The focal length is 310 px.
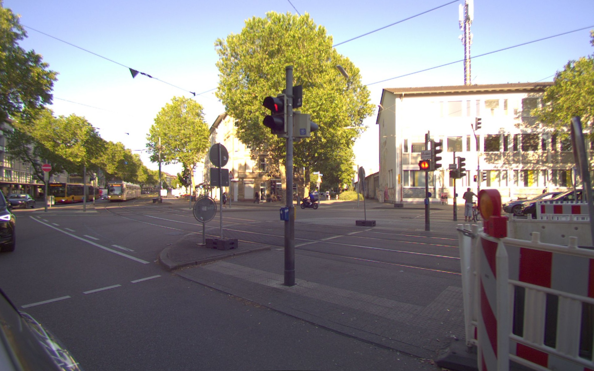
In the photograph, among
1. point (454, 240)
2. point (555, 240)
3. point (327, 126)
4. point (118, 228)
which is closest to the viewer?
point (555, 240)

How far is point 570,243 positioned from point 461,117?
34.3 meters

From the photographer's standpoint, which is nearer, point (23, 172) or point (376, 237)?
point (376, 237)

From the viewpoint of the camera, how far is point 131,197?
6194 centimetres

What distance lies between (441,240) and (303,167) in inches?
1441

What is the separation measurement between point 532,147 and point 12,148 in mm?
78742

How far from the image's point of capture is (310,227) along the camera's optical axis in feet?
45.6

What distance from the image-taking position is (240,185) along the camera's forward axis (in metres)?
48.9

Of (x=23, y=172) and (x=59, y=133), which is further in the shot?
(x=23, y=172)

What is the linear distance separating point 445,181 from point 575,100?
1280cm

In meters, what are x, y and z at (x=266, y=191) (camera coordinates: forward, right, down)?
(48.78, -4.08, 1.10)

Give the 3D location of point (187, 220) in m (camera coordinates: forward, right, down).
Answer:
(17.30, -5.89, 1.98)

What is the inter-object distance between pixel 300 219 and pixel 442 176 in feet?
75.8

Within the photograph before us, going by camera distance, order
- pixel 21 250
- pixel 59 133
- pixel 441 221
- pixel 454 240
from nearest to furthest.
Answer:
pixel 21 250 → pixel 454 240 → pixel 441 221 → pixel 59 133

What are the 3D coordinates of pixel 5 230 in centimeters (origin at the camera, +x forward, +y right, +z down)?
(760, -706, 110)

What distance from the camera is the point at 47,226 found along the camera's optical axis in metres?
13.7

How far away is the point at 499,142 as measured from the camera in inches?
1397

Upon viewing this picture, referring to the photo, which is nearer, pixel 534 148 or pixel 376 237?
pixel 376 237

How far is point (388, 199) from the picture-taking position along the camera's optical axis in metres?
39.2

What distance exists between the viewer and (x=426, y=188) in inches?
1339

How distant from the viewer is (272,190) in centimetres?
4939

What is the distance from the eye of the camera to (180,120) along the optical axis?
5272 centimetres

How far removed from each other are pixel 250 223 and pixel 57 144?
66986mm
